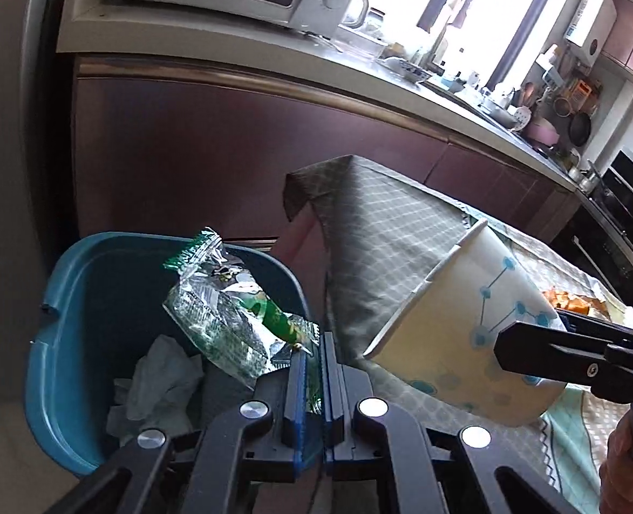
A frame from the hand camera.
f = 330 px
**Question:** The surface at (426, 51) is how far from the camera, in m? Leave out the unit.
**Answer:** 1.053

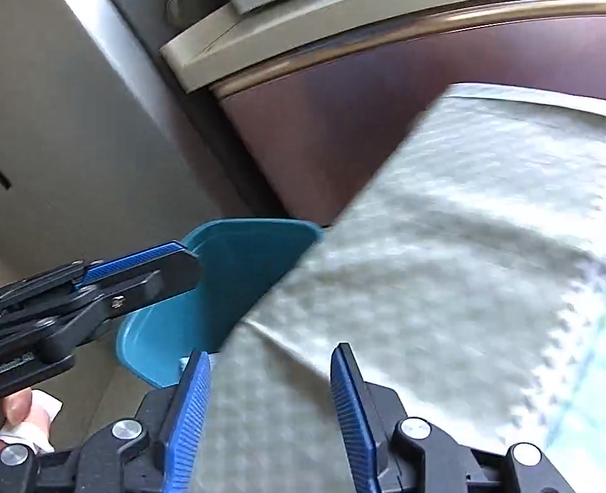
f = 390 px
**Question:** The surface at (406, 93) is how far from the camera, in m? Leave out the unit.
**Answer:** 0.495

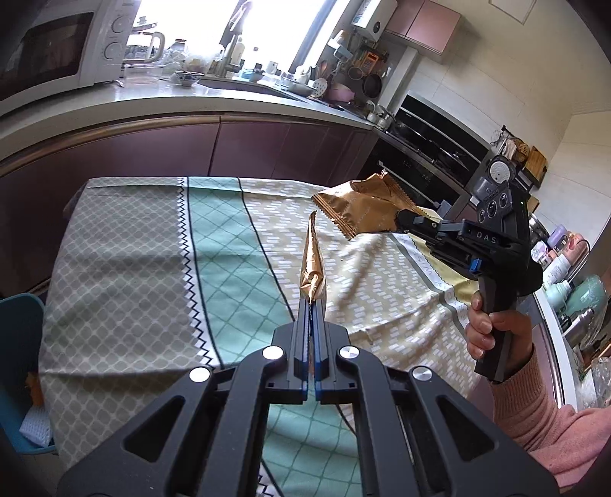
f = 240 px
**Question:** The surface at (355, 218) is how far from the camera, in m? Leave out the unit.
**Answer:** 0.224

